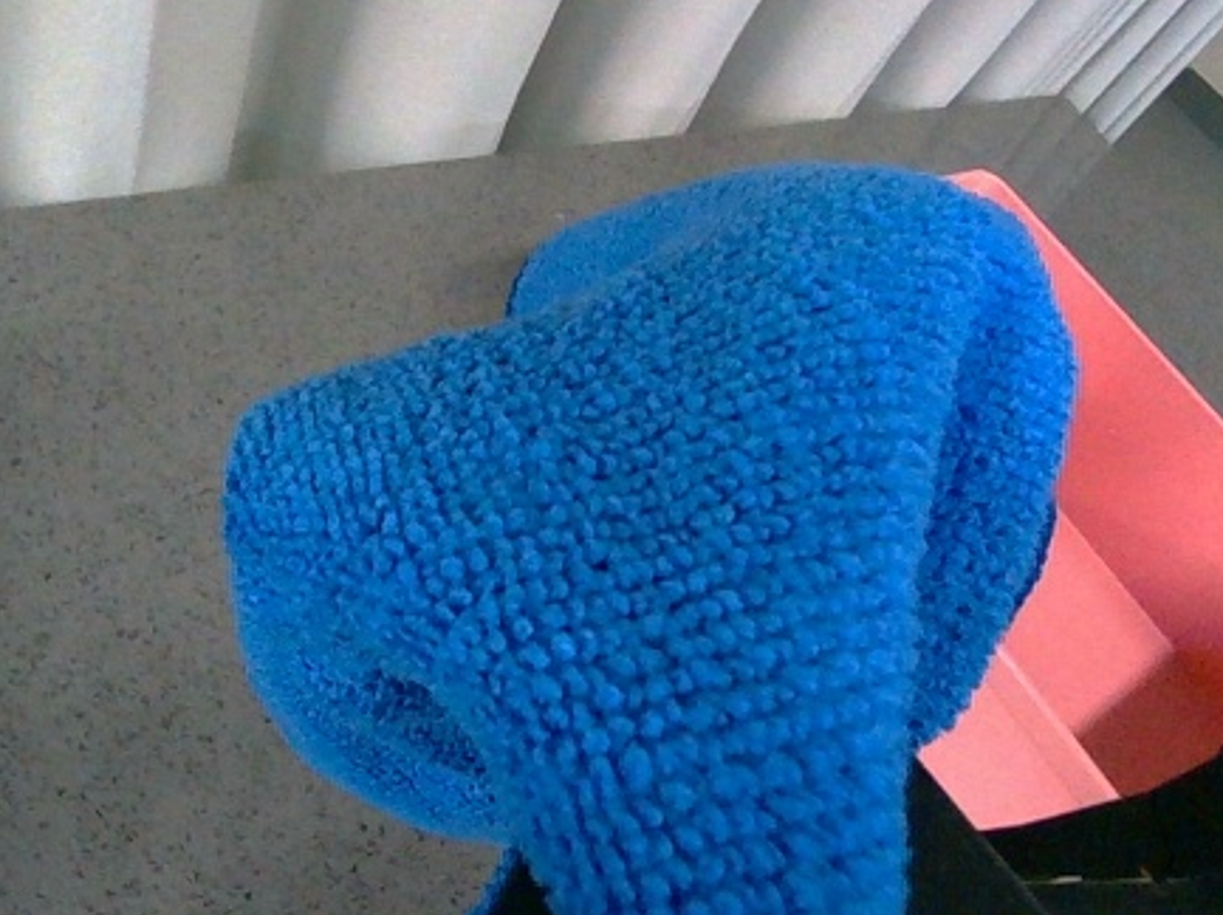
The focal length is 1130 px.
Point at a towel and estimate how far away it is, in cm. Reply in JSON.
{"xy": [622, 580], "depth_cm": 7.2}
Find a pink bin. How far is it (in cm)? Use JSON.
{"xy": [1193, 602], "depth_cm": 59.3}
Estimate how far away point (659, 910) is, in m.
0.061
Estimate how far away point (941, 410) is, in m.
0.083
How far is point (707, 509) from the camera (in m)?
0.075
